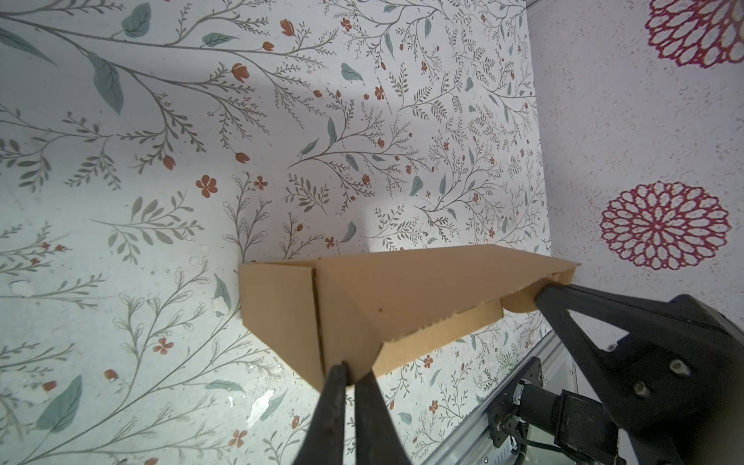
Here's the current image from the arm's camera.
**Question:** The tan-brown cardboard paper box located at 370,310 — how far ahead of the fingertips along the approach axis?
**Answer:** 0.8 centimetres

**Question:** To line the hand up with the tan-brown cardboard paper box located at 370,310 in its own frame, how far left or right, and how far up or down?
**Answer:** right 0.6 centimetres, up 2.2 centimetres

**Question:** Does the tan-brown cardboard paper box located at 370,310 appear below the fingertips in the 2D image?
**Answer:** no

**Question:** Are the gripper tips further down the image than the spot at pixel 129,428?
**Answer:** no

